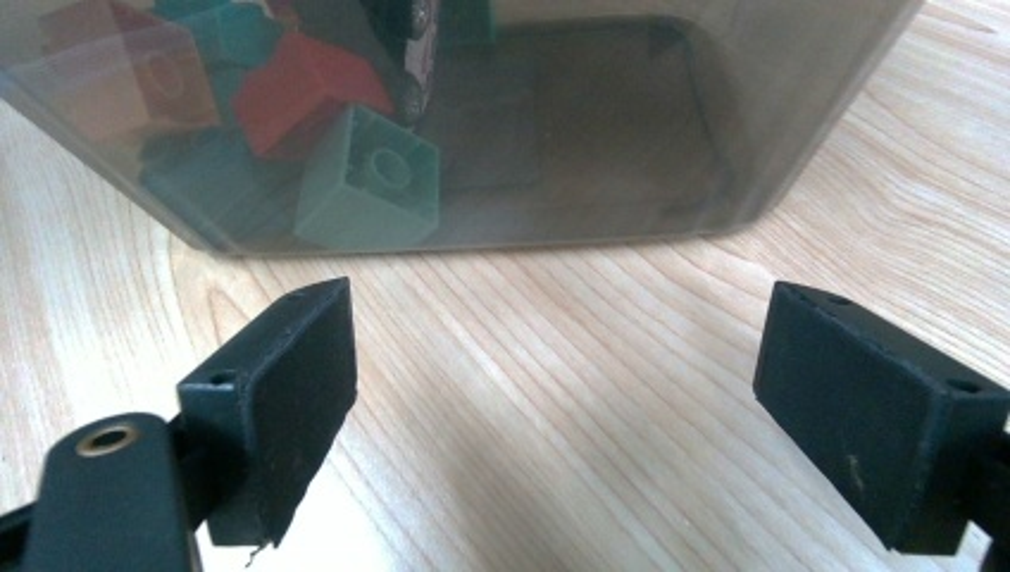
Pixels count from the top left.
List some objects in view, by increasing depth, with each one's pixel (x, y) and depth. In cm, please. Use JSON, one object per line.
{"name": "green toy block", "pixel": [241, 34], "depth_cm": 9.5}
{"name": "red toy block", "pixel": [122, 70], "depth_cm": 10.2}
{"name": "green toy block", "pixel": [225, 84], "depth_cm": 10.5}
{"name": "red toy block", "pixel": [284, 108], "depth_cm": 11.0}
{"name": "clear plastic bin", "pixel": [272, 127], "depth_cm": 11.5}
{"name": "green toy block", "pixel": [372, 184], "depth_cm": 13.1}
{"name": "green toy block", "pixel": [237, 201], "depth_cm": 13.7}

